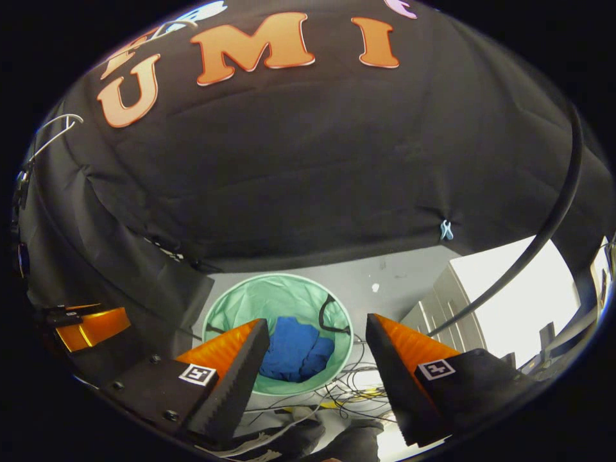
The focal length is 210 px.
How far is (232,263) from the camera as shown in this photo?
1045 millimetres

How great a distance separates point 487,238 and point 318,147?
127.0 centimetres

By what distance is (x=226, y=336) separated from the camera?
10.9cm

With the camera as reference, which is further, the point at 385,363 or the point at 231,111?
the point at 231,111

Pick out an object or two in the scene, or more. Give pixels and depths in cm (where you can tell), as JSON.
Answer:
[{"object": "clothes", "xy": [294, 357], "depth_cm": 47.6}, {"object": "hamper", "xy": [278, 291], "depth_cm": 61.6}, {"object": "white hanger", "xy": [50, 135]}]

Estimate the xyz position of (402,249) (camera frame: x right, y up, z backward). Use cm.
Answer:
(55.2, -12.3, -110.9)

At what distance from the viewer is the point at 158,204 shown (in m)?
0.694

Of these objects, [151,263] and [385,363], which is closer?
[385,363]

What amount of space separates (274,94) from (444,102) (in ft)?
2.150

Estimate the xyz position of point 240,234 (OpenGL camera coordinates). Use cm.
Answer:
(-30.5, -1.7, -89.3)

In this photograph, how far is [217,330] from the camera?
49.3 centimetres

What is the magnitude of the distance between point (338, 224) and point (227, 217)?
0.489 m

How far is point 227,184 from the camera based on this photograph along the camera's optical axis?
0.702 meters

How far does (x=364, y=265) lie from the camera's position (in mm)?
1113

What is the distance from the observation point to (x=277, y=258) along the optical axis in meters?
1.050

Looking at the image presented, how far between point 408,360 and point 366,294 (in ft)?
3.274

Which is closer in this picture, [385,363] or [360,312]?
[385,363]

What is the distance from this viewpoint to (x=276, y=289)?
611 mm
